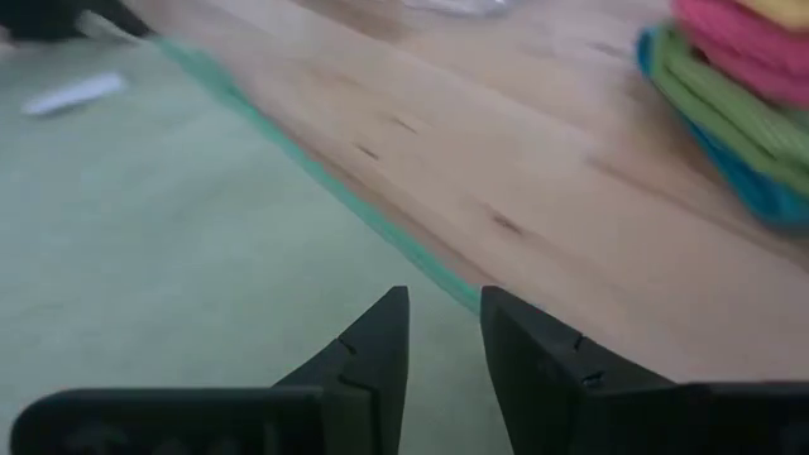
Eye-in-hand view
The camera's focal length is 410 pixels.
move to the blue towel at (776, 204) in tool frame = Right: 5 inches, then up: 0 inches, then forward: 2 inches.
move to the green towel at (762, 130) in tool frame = Right: 5 inches, then up: 1 inch, then forward: 2 inches.
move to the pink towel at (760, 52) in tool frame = Right: 5 inches, then up: 3 inches, then forward: 3 inches.
